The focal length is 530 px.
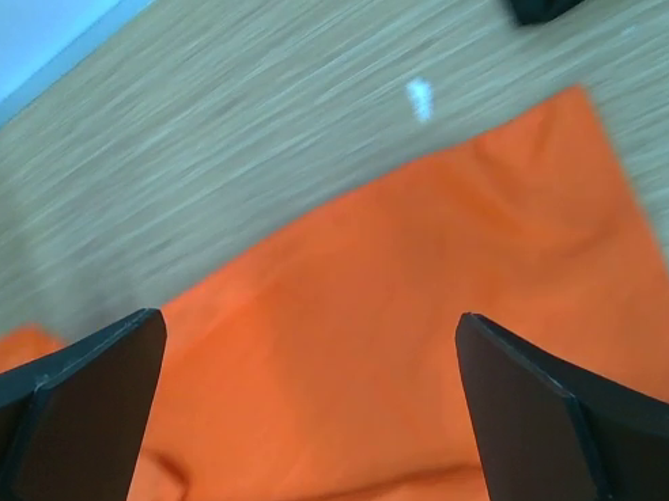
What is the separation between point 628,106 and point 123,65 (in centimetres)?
38.5

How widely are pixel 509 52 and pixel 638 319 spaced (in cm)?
16.7

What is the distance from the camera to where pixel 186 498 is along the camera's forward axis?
403 millimetres

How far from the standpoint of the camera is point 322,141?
0.37 metres

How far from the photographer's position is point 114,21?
0.46 m

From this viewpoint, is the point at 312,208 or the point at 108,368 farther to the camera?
the point at 312,208

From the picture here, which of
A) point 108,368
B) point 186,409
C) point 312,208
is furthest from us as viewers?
point 186,409

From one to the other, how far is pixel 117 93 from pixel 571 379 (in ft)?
1.49

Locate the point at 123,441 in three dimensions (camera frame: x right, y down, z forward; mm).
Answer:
(-48, 43, 117)

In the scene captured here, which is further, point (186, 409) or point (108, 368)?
point (186, 409)

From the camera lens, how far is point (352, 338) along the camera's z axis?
0.35m

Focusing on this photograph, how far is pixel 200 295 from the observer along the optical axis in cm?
40.6

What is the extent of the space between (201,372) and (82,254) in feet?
0.55

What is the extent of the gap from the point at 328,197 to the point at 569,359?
0.18 meters

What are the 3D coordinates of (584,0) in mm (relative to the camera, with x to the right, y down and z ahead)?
(139, -139, 301)

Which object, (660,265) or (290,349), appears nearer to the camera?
(660,265)

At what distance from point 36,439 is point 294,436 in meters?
0.31

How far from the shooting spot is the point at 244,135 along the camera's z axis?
1.298 ft

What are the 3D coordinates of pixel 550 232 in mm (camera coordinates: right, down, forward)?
(120, -10, 301)

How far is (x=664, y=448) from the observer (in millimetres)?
62

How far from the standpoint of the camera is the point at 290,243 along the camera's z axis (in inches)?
14.68

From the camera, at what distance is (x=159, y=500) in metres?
0.40

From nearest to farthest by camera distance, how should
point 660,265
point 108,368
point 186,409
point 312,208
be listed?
point 108,368, point 660,265, point 312,208, point 186,409
